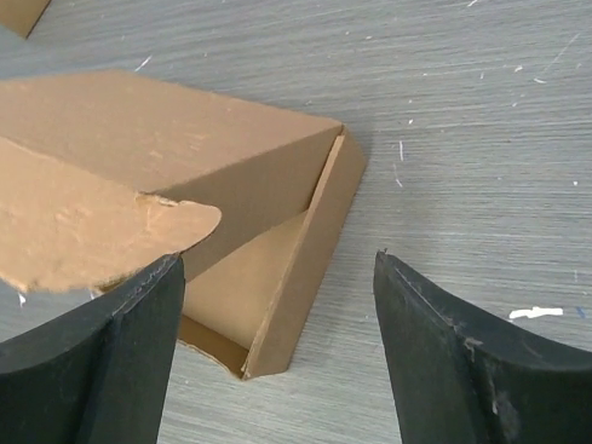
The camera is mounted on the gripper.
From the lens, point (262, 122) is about 31.9 cm away.
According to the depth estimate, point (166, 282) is 12.9 cm from the camera.
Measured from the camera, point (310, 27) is 43.4 cm away.
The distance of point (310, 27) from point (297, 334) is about 27.5 cm.
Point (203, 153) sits 24.3 cm from the camera.
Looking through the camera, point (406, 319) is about 11.5 cm away.
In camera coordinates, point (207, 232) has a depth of 17.6 cm.
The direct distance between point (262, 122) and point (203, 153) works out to 8.5 cm.
